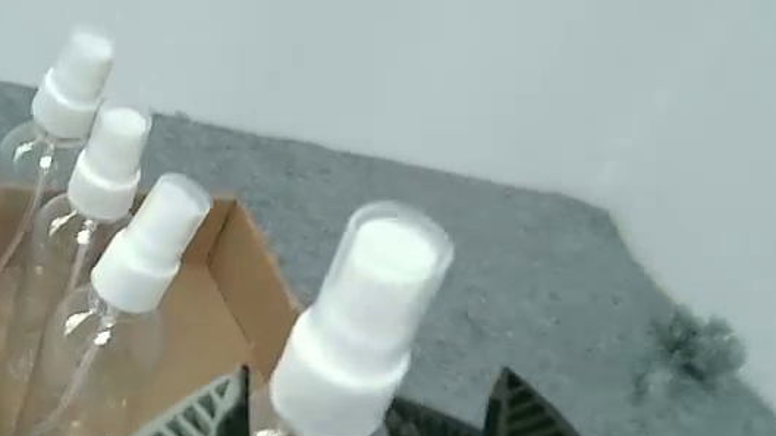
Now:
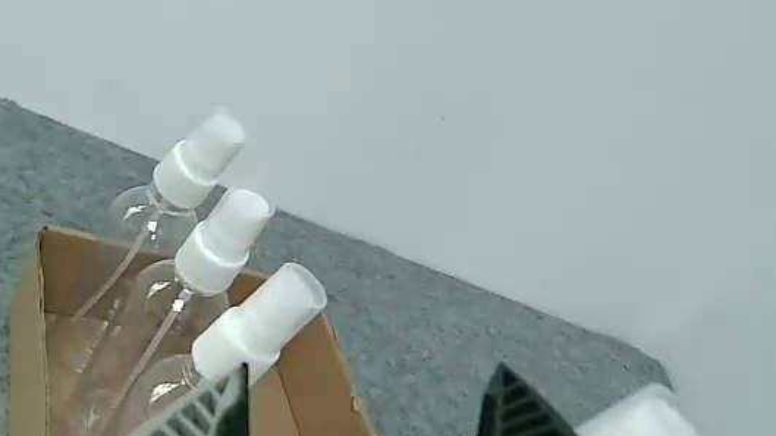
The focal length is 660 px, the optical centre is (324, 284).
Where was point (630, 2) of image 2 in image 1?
out of view
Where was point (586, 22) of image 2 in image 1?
out of view
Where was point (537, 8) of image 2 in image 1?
out of view
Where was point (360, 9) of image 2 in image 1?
out of view
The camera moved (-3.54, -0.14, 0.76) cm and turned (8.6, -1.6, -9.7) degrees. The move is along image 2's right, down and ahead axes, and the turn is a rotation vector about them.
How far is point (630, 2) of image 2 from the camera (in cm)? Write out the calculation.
In image 1: out of view, so can't triangulate
Estimated depth ~ 51.4 cm
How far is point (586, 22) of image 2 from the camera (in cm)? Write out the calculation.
In image 1: out of view, so can't triangulate
Estimated depth ~ 52.2 cm
